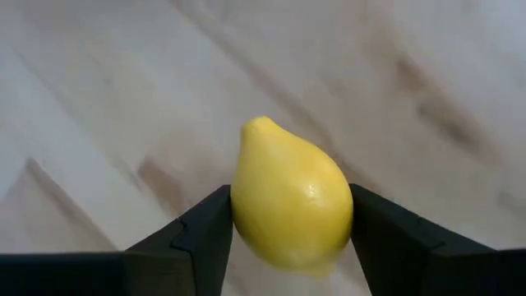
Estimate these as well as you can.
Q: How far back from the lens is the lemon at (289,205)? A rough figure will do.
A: approx. 83 mm
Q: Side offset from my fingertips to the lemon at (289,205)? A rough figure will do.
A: left: 4 mm
